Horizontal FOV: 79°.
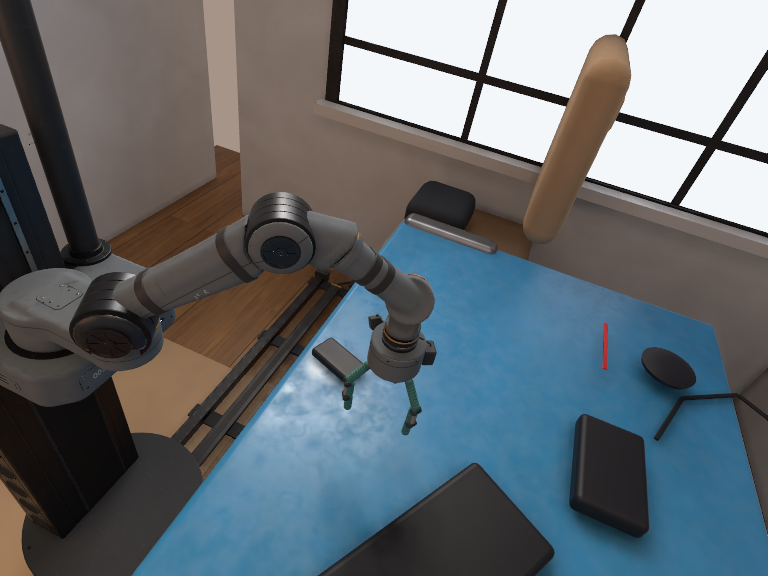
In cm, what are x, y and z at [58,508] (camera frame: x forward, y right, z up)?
(112.6, -78.8, -53.4)

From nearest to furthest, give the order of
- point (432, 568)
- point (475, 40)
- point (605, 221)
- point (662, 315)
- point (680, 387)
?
point (432, 568), point (680, 387), point (662, 315), point (475, 40), point (605, 221)

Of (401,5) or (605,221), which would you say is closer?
(401,5)

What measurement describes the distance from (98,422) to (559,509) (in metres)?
1.092

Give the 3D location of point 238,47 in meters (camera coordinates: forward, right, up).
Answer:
(2.249, -0.704, 1.164)

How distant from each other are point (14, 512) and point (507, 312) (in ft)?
5.364

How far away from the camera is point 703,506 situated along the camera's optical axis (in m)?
1.019

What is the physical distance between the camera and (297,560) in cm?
81.0

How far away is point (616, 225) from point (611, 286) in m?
0.323

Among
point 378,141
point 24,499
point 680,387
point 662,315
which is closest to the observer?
point 24,499

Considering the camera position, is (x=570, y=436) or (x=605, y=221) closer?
(x=570, y=436)

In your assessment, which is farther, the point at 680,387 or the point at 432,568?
the point at 680,387

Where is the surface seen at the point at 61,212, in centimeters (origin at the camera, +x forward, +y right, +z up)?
(85.9, -59.6, 13.9)

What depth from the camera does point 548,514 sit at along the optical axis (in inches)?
37.31

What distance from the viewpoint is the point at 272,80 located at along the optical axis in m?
2.279

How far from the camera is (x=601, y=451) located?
1.025 metres

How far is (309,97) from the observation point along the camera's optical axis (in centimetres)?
225.6

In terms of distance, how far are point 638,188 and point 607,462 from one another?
1322 mm

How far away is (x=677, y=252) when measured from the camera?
6.618ft

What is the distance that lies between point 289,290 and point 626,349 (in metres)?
1.593

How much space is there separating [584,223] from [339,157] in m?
1.227

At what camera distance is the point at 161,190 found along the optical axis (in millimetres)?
2703

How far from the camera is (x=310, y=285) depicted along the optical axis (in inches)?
94.37
